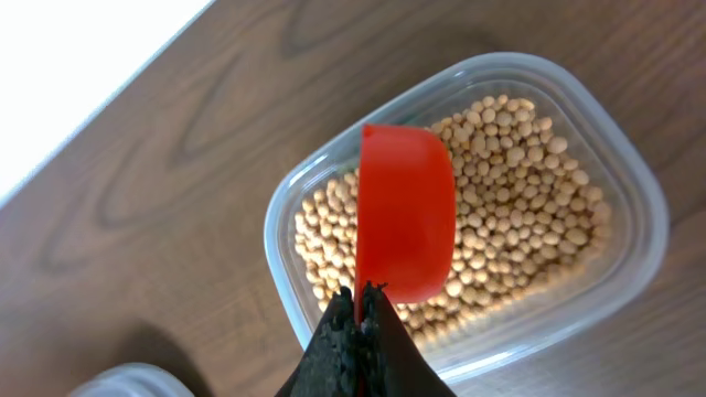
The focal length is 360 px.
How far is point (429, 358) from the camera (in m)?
0.152
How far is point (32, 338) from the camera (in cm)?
35.2
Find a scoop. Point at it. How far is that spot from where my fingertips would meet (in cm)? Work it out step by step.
Where the fingertips would meet: at (348, 328), depth ≈ 9.5 cm
Scoop: at (405, 189), depth ≈ 10.2 cm
Forward = object depth − fingertip depth = 10.2 − 9.5 = 0.7 cm
Right of the fingertips ≈ 1.6 cm
Down from the fingertips ≈ -3.7 cm
Distance = √(forward² + right² + down²) = √(0.7² + 1.6² + (-3.7)²) = 4.1 cm
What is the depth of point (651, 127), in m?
0.189
